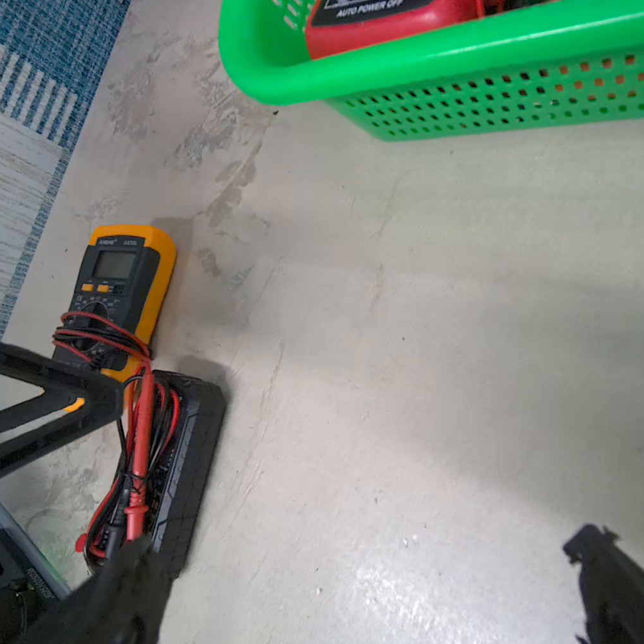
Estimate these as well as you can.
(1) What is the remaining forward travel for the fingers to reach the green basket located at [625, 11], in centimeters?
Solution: 8.0 centimeters.
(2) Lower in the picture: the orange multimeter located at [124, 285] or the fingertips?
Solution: The fingertips.
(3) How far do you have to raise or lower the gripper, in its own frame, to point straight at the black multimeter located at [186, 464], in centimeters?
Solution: Down 10.6 centimeters.
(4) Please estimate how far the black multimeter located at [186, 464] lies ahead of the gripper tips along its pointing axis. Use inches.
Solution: 5.4 inches.
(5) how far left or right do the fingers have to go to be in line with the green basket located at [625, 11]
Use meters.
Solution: Right 0.070 meters.
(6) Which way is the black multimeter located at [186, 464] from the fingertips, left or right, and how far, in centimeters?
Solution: Left 11.3 centimeters.
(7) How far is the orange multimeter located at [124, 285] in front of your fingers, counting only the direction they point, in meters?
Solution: 0.246 meters.
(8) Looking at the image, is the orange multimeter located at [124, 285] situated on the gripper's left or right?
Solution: Left.
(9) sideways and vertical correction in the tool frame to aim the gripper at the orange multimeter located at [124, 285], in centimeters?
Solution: Left 19.1 centimeters; down 4.0 centimeters.
